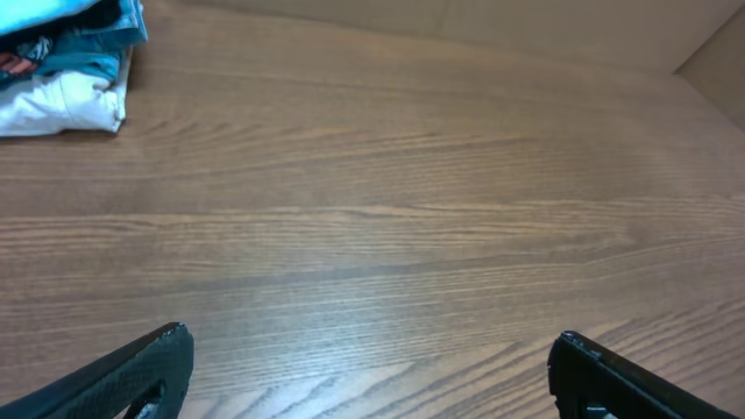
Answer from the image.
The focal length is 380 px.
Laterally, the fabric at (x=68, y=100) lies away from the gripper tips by 26.8 centimetres to the left.
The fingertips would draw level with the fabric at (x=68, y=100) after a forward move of 26.5 centimetres.
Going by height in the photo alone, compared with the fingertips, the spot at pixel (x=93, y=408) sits lower.
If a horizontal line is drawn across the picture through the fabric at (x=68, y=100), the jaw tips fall below it.
